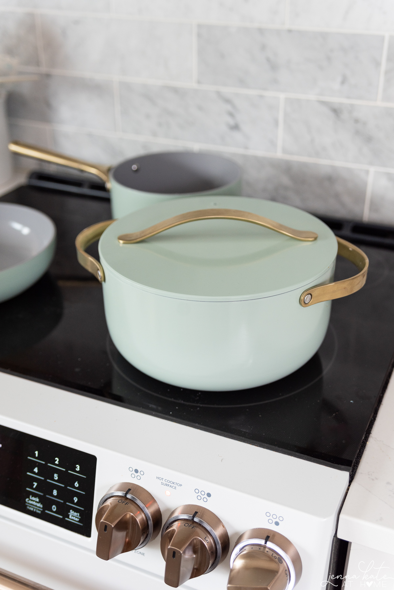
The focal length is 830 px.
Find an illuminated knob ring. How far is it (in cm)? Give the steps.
Pixel: (205, 527)
Edge pixels: (175, 515), (221, 554)
Size in the image = √((221 - 175)² + (554 - 515)²) = 60 px
Actual size ≈ 5.7 cm
Depth = focal length · actual size / size in the image = 830 · 5.7 / 60 = 78.8 cm
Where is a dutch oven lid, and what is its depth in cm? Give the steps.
Pixel: (217, 251)
Edge pixels: (98, 251), (336, 251)
Size in the image = 336 - 98 = 238 px
Actual size ≈ 25.6 cm
Depth = focal length · actual size / size in the image = 830 · 25.6 / 238 = 89.3 cm
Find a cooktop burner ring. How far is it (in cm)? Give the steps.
Pixel: (181, 391)
Edge pixels: (123, 377), (330, 367)
Size in the image = √((330 - 123)² + (377 - 367)²) = 207 px
Actual size ≈ 23.9 cm
Depth = focal length · actual size / size in the image = 830 · 23.9 / 207 = 95.8 cm
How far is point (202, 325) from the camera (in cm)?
82.4
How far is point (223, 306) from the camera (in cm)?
81.5
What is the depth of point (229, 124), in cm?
130.5
